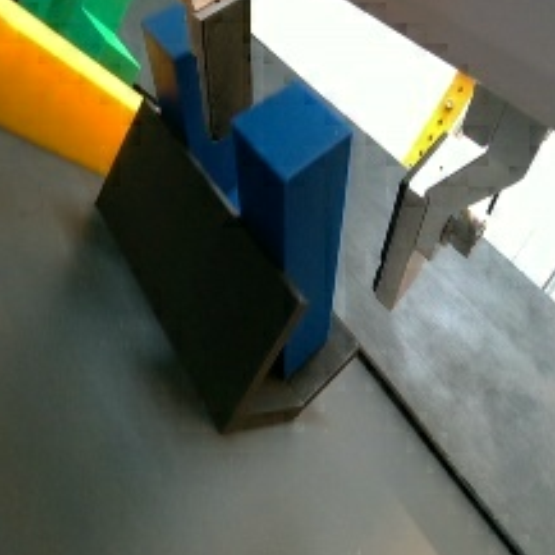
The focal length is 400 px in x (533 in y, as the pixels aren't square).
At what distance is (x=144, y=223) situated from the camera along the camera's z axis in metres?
0.18

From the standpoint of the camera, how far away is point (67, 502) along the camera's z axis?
91 mm

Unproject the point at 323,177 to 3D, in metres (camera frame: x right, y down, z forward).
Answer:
(0.016, -0.026, 0.137)

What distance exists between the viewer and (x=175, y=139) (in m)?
0.18

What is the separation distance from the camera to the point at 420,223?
10.6 cm

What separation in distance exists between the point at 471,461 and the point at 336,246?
0.761ft

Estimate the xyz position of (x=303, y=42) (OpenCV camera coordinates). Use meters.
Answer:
(0.046, -0.315, 0.707)

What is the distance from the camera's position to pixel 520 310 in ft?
1.29

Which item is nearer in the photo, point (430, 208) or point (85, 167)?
point (430, 208)

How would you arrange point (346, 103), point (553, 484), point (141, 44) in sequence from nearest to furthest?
1. point (553, 484)
2. point (141, 44)
3. point (346, 103)

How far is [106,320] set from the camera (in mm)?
147

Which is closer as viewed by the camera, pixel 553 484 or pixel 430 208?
pixel 430 208

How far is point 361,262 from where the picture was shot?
41.6 cm

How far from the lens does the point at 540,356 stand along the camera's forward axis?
36.8 cm

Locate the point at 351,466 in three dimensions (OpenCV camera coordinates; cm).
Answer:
(3.8, 7.3, 20.5)

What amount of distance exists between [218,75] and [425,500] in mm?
220

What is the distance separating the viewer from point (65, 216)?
6.95 inches

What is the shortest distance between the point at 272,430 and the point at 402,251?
3.63 inches

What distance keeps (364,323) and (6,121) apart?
29.8cm

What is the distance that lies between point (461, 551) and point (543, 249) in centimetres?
35.5

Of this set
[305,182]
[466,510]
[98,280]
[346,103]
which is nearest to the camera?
[305,182]

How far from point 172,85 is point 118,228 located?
2.36 inches

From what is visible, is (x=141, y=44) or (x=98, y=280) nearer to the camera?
(x=98, y=280)
